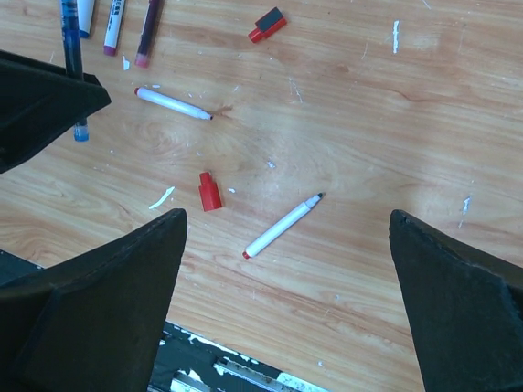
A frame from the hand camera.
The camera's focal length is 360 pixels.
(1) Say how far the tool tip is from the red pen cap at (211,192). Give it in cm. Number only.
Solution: 17.3
